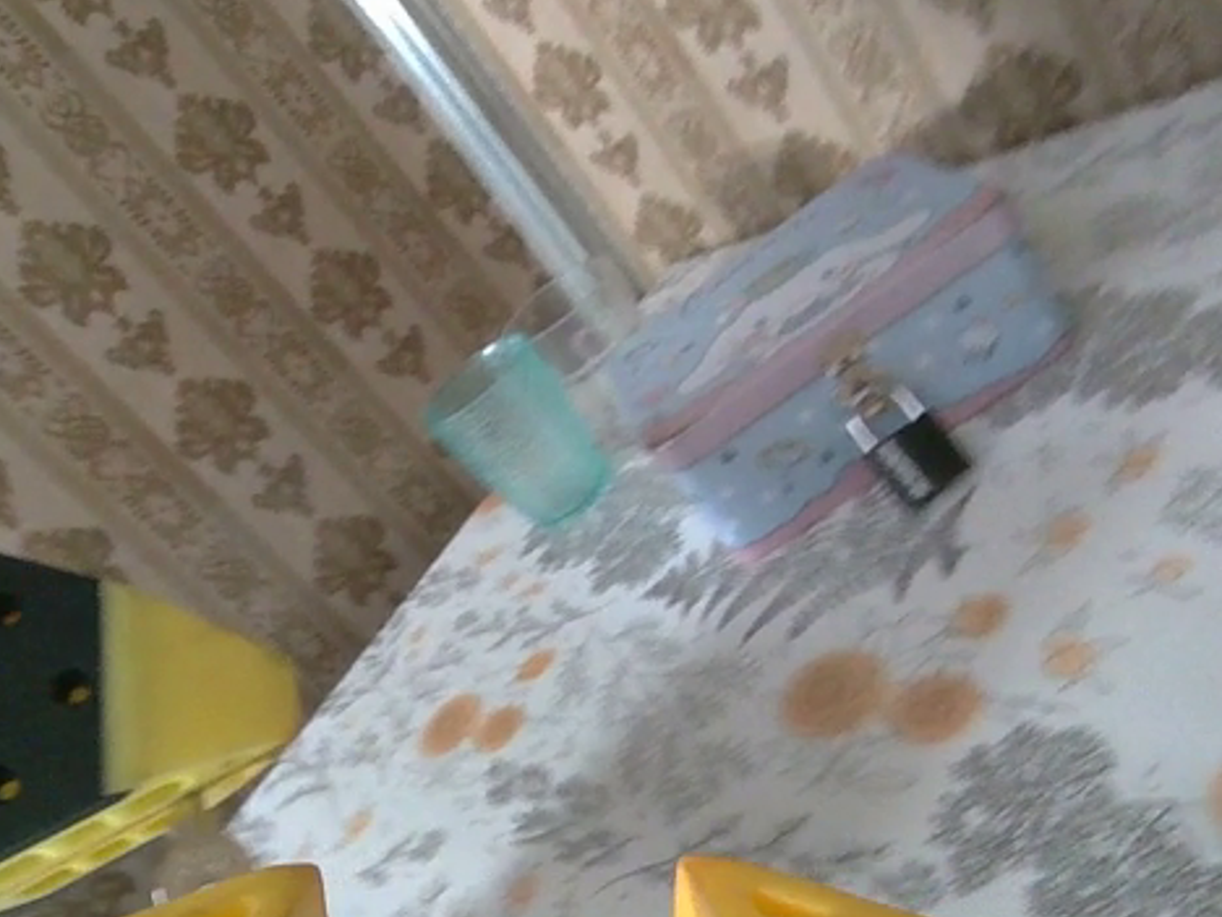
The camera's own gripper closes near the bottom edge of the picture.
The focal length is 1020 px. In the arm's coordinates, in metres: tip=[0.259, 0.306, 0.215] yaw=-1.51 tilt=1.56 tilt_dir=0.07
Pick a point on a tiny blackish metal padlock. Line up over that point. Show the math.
Tiny blackish metal padlock: at (902, 440)
Going straight down, the gripper lands: below the picture
Offset right in the picture ≈ 0.083 m
Offset up in the picture ≈ 0.315 m
Picture right, in the arm's axes = (cos(yaw), sin(yaw)) = (cos(-1.51), sin(-1.51)) = (0.061, -0.998)
Picture up, in the arm's axes = (-sin(yaw), cos(yaw)) = (0.998, 0.061)
Move = offset right × picture right + offset up × picture up = 0.083 × (0.061, -0.998) + 0.315 × (0.998, 0.061) = (0.319, -0.064) m
Goal = tip + move = (0.259, 0.306) + (0.319, -0.064) = (0.578, 0.242) m
Distance to move = √(0.319² + (-0.064)²) = 0.325 m
Lined up before moving (within 0.02 m)? 0.325 ≥ 0.02, so no
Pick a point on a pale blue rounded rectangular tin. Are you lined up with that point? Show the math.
Pale blue rounded rectangular tin: at (821, 333)
Going straight down, the gripper lands: below the picture
Offset right in the picture ≈ 0.081 m
Offset up in the picture ≈ 0.333 m
Picture right, in the arm's axes = (cos(yaw), sin(yaw)) = (cos(-1.51), sin(-1.51)) = (0.061, -0.998)
Picture up, in the arm's axes = (-sin(yaw), cos(yaw)) = (0.998, 0.061)
Move = offset right × picture right + offset up × picture up = 0.081 × (0.061, -0.998) + 0.333 × (0.998, 0.061) = (0.337, -0.061) m
Goal = tip + move = (0.259, 0.306) + (0.337, -0.061) = (0.596, 0.245) m
Distance to move = √(0.337² + (-0.061)²) = 0.342 m
Lined up (within 0.02 m)? 0.342 ≥ 0.02, so no
